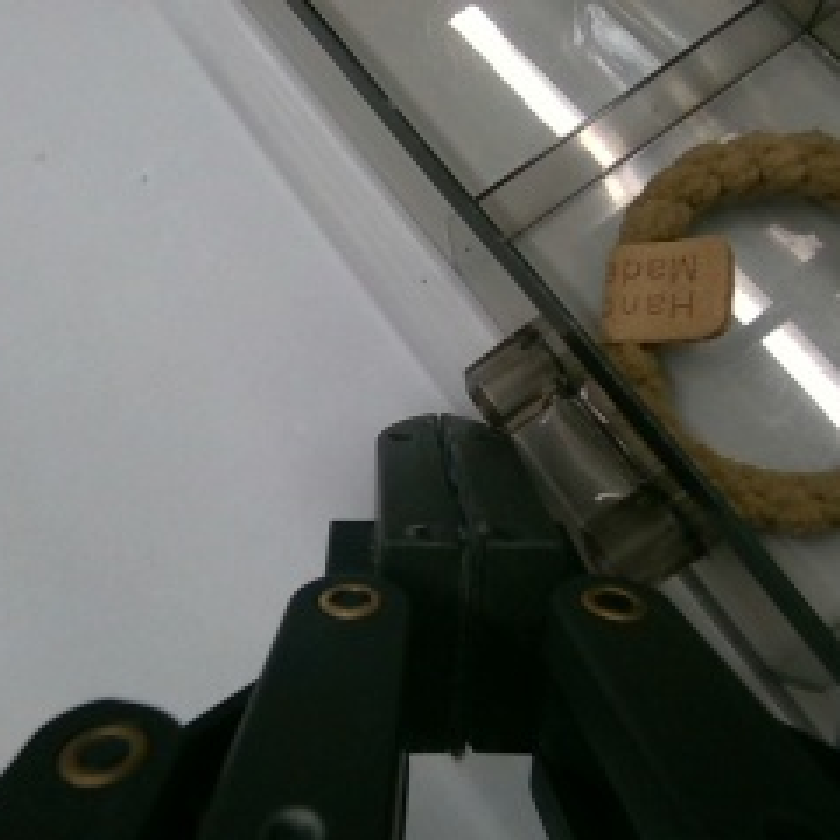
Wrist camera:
Input: Am I right that the small tag is wider than 0.034 m?
Output: no
Input: Work out how far the small tag is from the camera's viewpoint.
Output: 0.101 m
